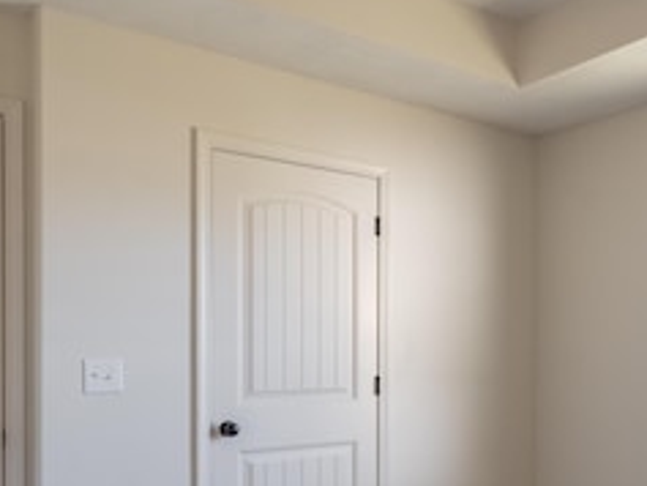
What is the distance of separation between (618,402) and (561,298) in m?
0.66

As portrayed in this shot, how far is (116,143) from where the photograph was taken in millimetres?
3071

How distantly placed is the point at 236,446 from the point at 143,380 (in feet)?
1.51

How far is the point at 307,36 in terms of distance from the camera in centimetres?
308

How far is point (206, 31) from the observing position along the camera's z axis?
10.2ft

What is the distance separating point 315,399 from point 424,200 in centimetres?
111

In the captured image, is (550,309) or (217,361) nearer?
(217,361)

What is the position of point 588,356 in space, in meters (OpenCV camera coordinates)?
(1.35, 0.57, 3.66)

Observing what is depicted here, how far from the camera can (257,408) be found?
3.21 meters

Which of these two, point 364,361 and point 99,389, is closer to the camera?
point 99,389

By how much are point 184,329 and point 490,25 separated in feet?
5.98

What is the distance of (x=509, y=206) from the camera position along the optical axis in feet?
13.1

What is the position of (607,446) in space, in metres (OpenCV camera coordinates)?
(1.41, 1.01, 3.49)

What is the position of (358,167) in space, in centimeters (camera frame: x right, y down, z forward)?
(19, -32, 355)

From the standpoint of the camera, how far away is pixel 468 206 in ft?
12.7

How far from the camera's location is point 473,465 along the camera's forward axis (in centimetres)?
372

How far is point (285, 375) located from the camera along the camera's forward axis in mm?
3292

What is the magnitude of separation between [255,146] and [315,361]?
932mm

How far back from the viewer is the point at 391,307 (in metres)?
3.58

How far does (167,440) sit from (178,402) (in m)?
0.15
